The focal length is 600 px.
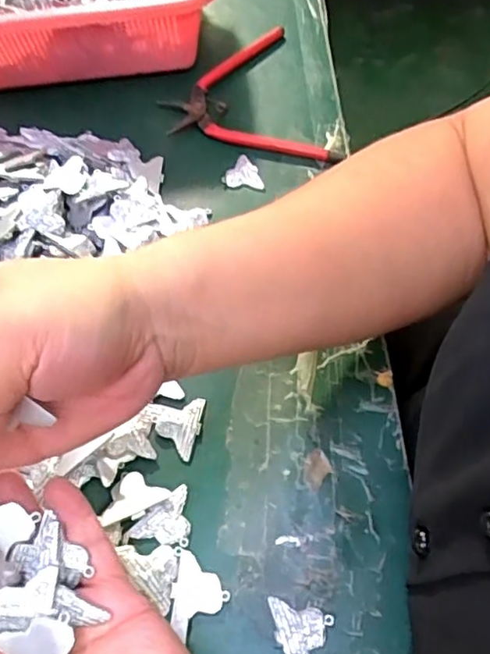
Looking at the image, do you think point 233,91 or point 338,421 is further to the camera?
point 233,91

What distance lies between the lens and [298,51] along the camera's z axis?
520 millimetres

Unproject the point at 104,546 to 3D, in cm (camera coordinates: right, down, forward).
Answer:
(-5.7, 9.0, 24.2)

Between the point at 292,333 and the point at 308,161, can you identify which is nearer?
the point at 292,333

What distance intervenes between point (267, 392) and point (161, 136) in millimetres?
223

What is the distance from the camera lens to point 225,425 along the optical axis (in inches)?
13.11

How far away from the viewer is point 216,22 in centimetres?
53.8

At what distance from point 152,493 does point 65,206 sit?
20.5 centimetres

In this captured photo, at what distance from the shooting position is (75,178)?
41.0 centimetres

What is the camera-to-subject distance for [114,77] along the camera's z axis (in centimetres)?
50.0

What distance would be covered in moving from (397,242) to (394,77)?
168.5 centimetres

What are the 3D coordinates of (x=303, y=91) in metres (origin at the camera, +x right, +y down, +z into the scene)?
(0.047, -0.185, 0.487)

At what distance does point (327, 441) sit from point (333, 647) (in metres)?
0.102

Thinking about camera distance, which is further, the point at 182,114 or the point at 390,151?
the point at 182,114

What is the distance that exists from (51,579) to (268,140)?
33.3 cm

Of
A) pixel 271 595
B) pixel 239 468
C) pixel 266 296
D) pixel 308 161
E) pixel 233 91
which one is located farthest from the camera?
pixel 233 91

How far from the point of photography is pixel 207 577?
11.23 inches

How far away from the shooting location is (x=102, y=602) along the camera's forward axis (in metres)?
0.230

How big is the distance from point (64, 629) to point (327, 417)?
17.1cm

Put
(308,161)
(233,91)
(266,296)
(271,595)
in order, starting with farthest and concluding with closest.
(233,91), (308,161), (271,595), (266,296)

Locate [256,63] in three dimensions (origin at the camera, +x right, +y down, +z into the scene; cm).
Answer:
(1.0, -21.6, 51.1)

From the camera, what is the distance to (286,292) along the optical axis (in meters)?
0.256

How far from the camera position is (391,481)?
309 mm
